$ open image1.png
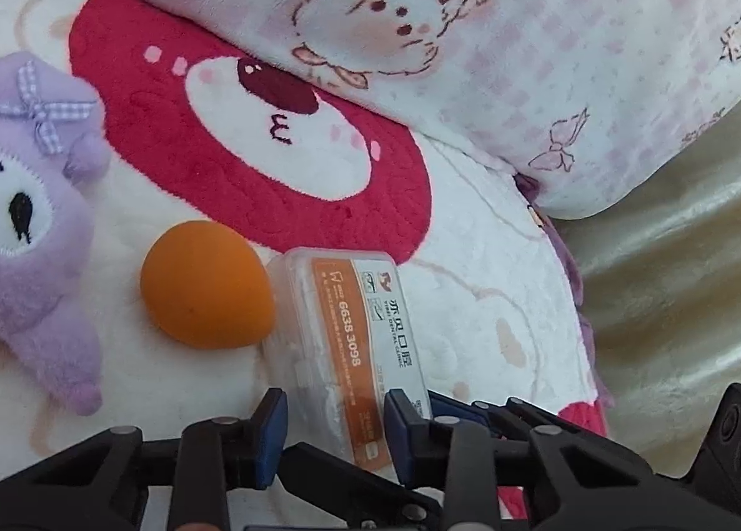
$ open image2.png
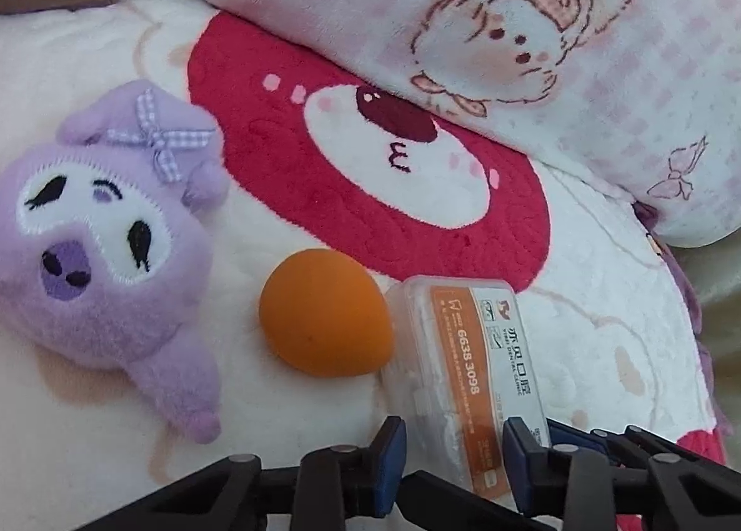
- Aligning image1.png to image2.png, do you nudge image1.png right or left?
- Right.
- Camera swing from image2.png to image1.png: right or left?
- Right.
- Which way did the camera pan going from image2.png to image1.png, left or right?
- Right.
